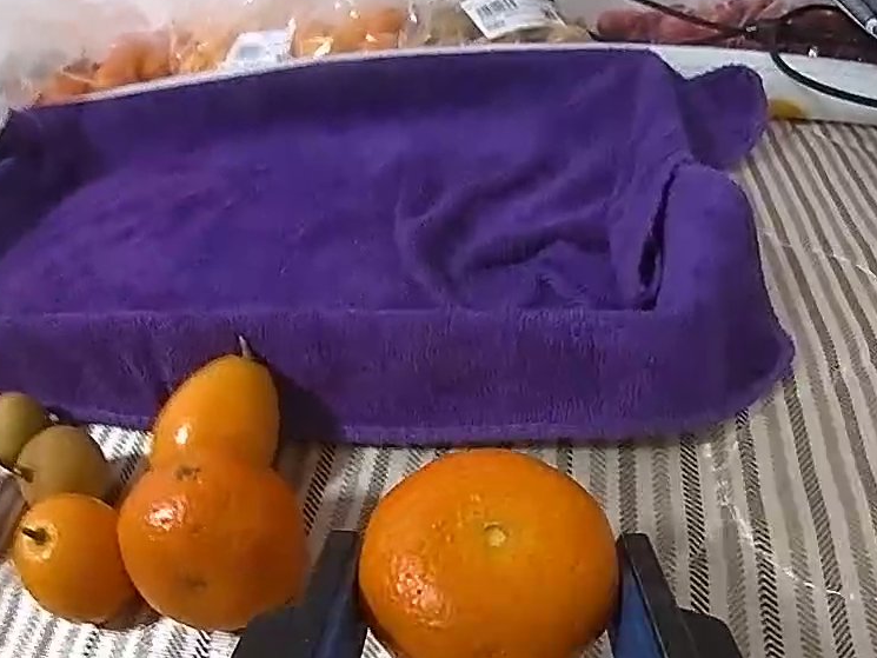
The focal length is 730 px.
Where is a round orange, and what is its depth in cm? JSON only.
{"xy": [489, 570], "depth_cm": 9.9}
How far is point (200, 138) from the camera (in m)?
0.352
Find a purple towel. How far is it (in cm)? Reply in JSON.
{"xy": [357, 228], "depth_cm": 26.7}
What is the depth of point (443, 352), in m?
0.170
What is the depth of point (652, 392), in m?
0.168
